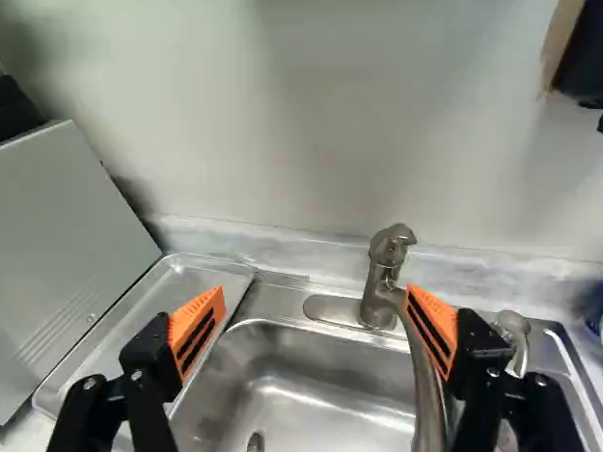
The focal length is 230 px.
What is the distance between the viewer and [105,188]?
1.369 ft

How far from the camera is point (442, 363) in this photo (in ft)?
0.40

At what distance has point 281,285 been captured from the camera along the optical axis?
48.1cm

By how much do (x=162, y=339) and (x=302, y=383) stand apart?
0.47 metres

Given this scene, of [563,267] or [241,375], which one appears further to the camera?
[241,375]

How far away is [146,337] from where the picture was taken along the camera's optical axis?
11.5 cm

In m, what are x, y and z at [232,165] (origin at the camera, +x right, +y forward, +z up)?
(-0.119, 0.414, 0.105)

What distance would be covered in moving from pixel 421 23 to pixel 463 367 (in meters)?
0.31

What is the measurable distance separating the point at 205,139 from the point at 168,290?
1.073 feet

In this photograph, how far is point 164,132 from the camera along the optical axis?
41.1 centimetres

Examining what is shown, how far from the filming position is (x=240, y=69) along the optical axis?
0.32 metres

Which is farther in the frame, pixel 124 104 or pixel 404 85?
pixel 124 104

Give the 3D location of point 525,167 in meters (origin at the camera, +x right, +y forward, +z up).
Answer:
(0.291, 0.285, 0.077)

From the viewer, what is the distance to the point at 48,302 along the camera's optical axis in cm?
34.8

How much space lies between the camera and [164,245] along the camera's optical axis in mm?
575

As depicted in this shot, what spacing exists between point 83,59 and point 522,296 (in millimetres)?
815

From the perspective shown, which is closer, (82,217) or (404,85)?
(404,85)

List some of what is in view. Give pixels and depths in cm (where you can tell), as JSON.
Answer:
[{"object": "sink", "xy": [314, 382], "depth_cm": 47.2}, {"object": "tray", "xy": [119, 332], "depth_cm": 42.9}, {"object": "faucet", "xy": [386, 287]}]
